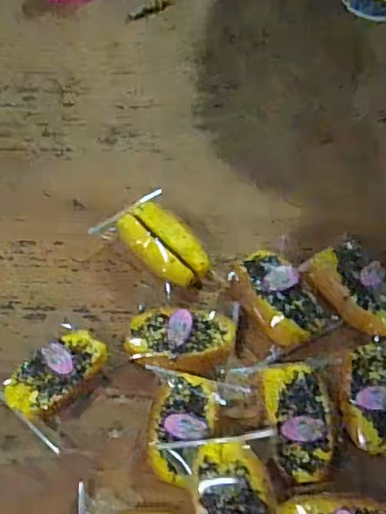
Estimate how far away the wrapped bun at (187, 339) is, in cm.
64.8
